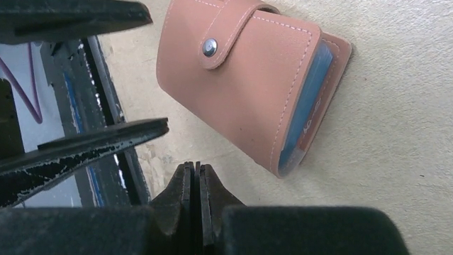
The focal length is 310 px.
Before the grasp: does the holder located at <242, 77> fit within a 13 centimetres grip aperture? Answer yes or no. Yes
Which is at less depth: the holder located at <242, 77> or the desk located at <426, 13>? The desk
